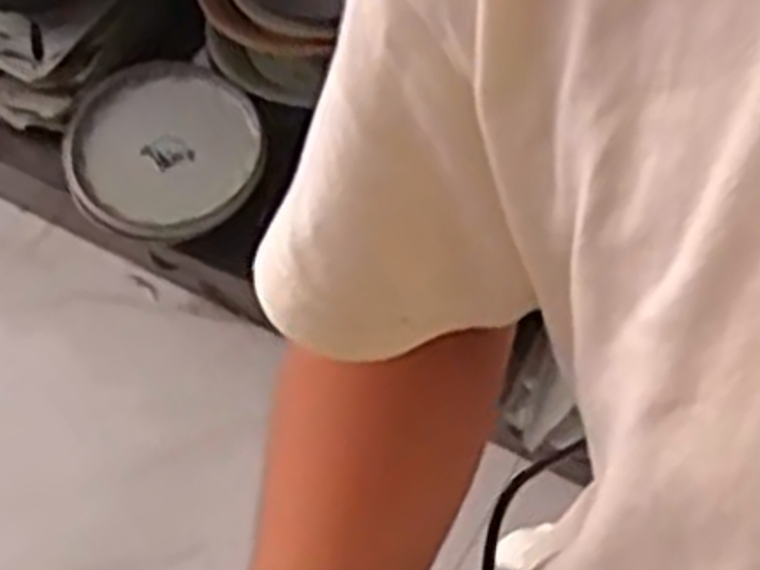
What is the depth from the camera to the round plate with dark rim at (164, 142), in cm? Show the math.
Edges: (62, 153), (266, 153)
Physical span across the line of sight ≈ 25.5 cm
Apparent span = 266 − 62 = 204 px
Focal length ≈ 1240 px
Distance = focal length × physical span / apparent span = 1240 × 25.5 / 204 = 155.0 cm
